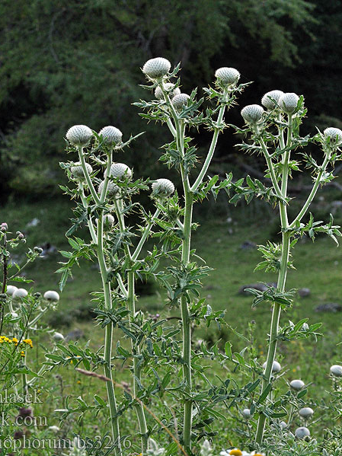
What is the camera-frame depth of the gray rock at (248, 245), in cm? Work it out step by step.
Opposite edges: (241, 245), (256, 245)
Real span across the line of sight: about 30.5 cm
Apparent span = 256 - 241 = 15 px
Focal length: about 570 px
Depth = focal length * real span / apparent span = 570 * 30.5 / 15 = 1159.0 cm
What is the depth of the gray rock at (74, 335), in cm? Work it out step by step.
Opposite edges: (65, 339), (83, 332)
Real span across the line of sight: about 22.9 cm
Apparent span = sqrt((83 - 65)^2 + (339 - 332)^2) = 19 px
Depth = focal length * real span / apparent span = 570 * 22.9 / 19 = 687.0 cm
